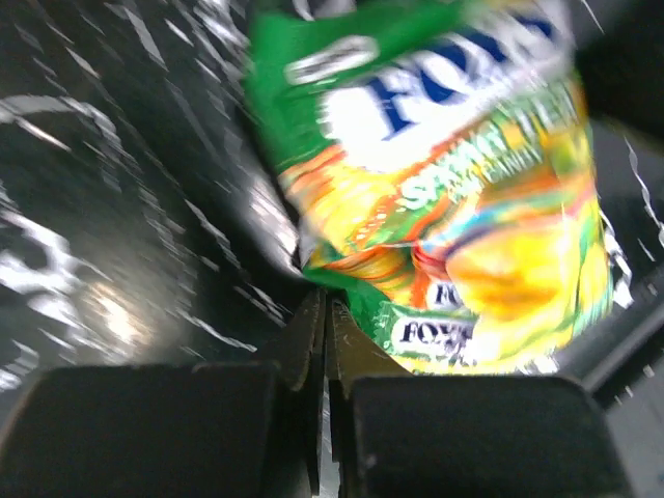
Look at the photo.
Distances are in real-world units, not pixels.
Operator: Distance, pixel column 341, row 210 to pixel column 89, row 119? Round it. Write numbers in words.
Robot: eight centimetres
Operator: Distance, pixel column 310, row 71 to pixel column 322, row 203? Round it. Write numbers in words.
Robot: four centimetres
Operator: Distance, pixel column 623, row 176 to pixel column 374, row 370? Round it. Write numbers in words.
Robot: eighteen centimetres
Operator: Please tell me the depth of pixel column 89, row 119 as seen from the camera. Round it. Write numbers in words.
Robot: twelve centimetres
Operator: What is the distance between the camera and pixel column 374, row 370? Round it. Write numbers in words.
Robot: eight centimetres
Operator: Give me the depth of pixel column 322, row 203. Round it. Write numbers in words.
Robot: thirteen centimetres
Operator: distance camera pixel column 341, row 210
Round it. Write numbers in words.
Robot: thirteen centimetres
